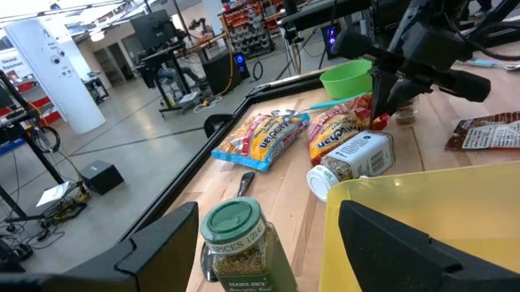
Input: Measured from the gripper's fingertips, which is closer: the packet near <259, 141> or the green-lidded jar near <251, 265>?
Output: The green-lidded jar.
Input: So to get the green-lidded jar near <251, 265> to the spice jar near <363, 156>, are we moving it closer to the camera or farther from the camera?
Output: Farther.
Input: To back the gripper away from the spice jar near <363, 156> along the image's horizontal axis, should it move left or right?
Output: Left.
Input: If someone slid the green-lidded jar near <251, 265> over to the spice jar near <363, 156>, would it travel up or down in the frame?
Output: Up.
